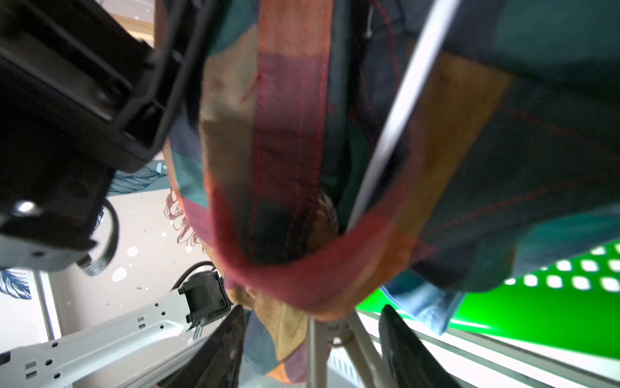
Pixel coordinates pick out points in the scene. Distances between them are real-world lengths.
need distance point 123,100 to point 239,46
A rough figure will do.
4 centimetres.
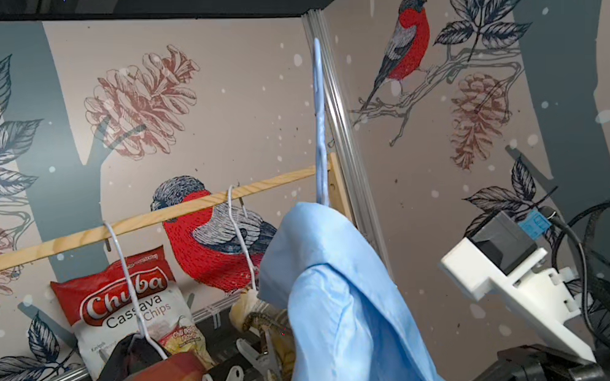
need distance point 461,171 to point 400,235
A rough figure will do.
21 centimetres.
